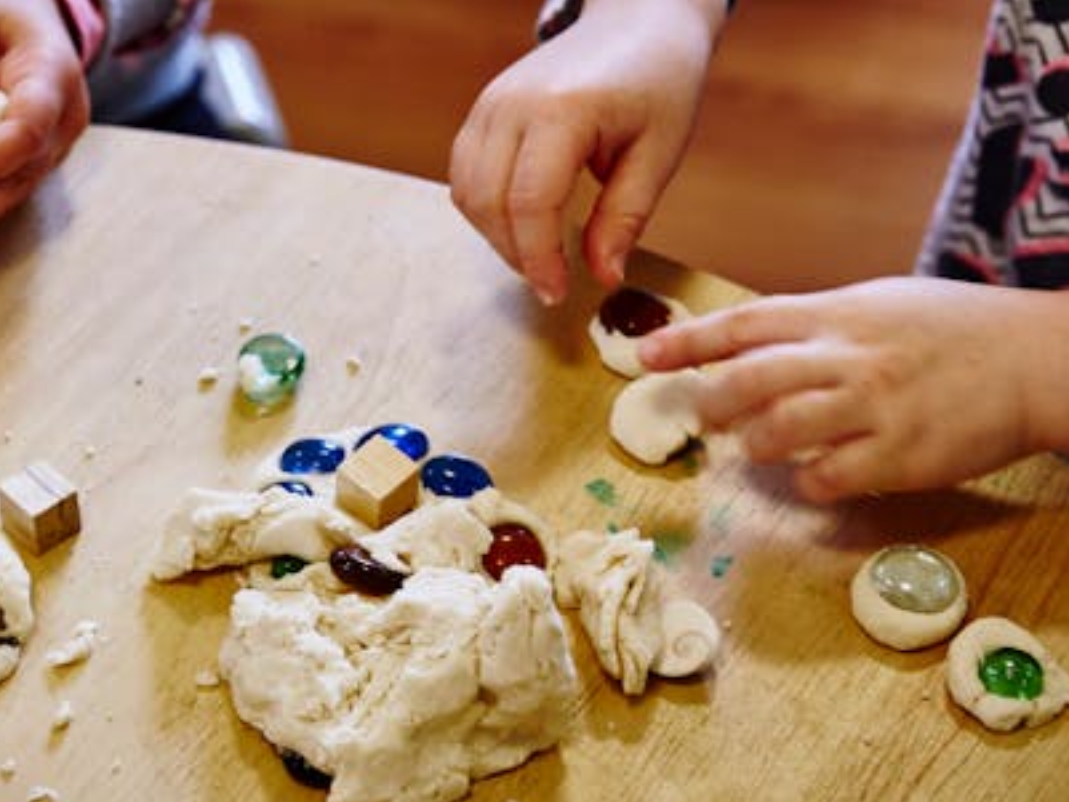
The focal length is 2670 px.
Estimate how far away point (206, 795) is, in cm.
68.6
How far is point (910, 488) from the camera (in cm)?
73.5
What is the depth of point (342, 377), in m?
0.78
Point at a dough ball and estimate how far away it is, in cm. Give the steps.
Location: (403, 680)
Opposite edges: (222, 672), (577, 686)
Size in pixels = √((577 - 222)² + (686 - 672)²) = 355 px
Real size ≈ 9.1 cm
Depth = focal length · real size / size in pixels = 2670 · 9.1 / 355 = 68.4 cm
